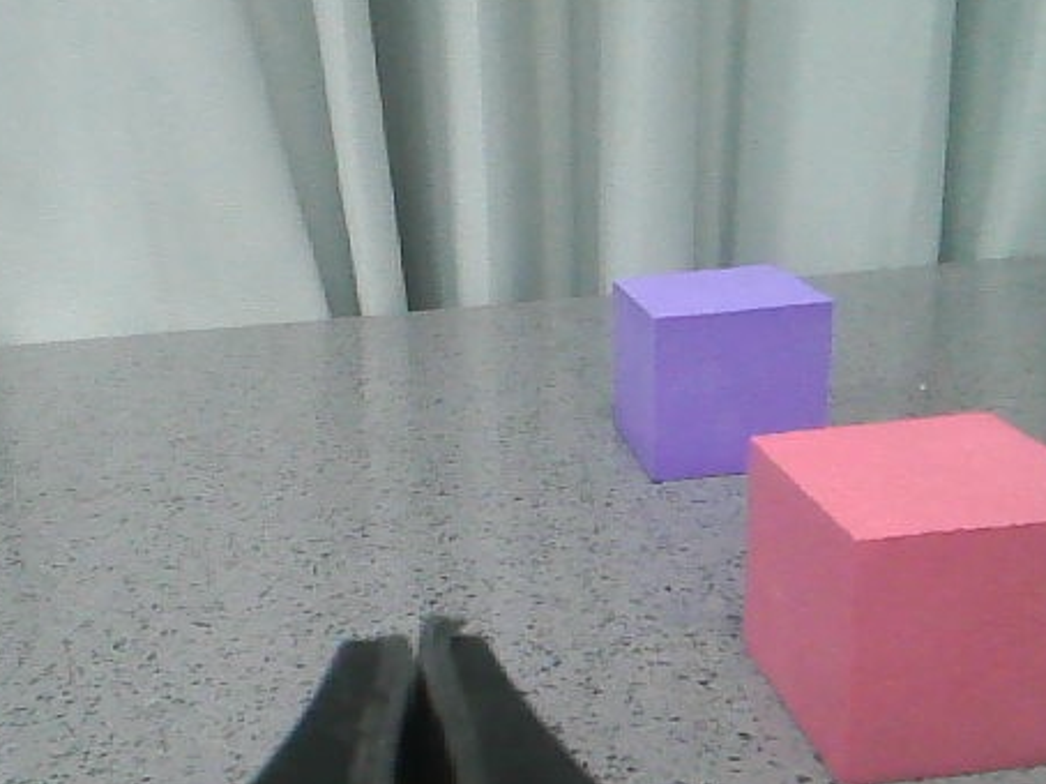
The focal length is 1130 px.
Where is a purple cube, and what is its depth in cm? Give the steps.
Pixel: (722, 351)
Endpoints: (615, 374), (827, 370)
Apparent span = sqrt((827 - 615)**2 + (374 - 370)**2) = 212 px
Physical span ~ 7.7 cm
Depth = focal length * physical span / apparent span = 1130 * 7.7 / 212 = 41.0 cm
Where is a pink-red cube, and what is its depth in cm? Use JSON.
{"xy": [943, 570], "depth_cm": 22.4}
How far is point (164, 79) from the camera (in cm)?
59.2
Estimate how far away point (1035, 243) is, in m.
0.658
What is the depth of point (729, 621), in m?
0.307
